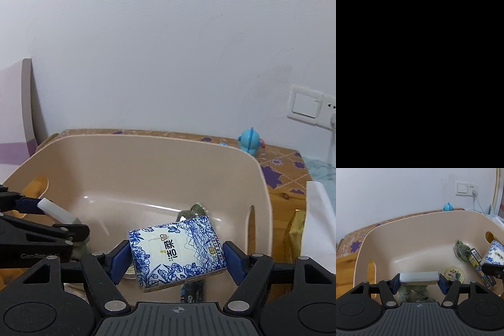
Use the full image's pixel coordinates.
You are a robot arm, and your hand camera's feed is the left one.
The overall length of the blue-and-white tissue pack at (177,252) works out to 0.057 metres.
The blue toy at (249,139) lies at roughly 0.419 metres from the camera.
